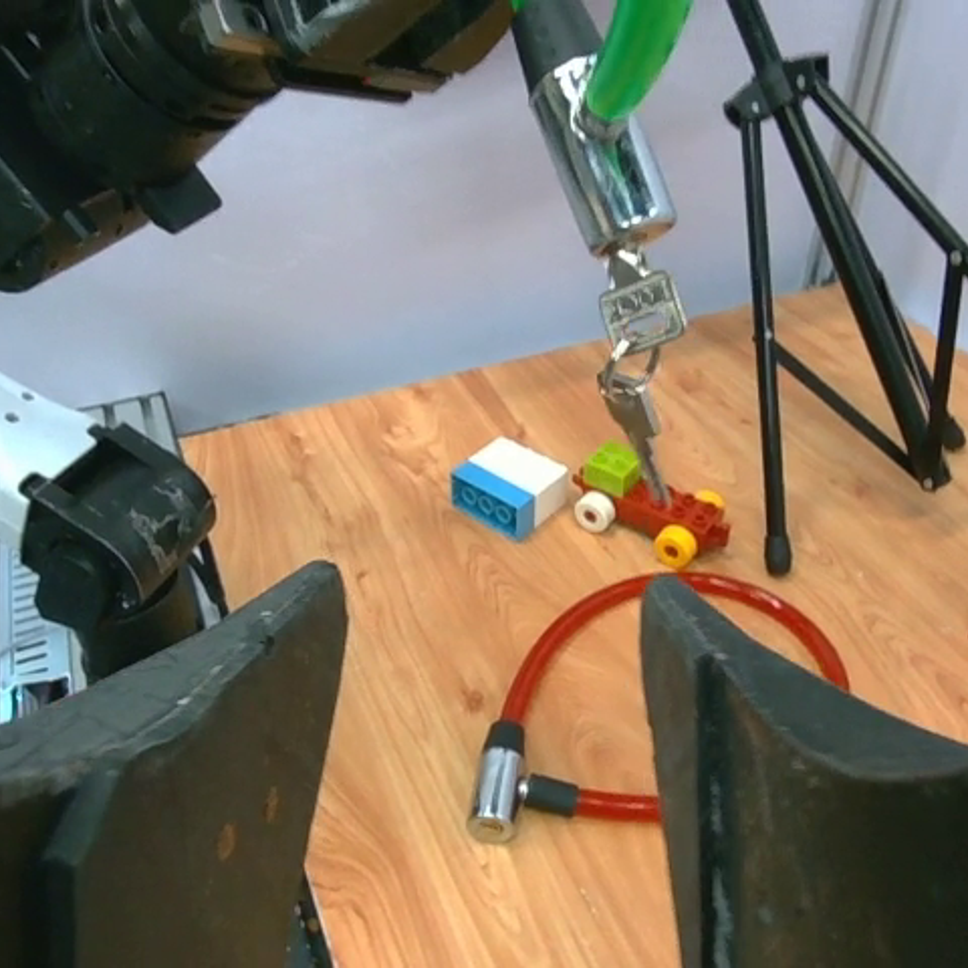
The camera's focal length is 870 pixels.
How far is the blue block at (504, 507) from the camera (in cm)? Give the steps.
Real size ≈ 6.8 cm
Opposite edges: (452, 479), (535, 524)
Size in the image = √((535 - 452)² + (524 - 479)²) = 94 px
Depth = focal length · real size / size in the image = 870 · 6.8 / 94 = 62.9 cm
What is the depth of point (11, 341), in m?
0.675
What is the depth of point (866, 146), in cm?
53.6
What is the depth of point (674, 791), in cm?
11.2
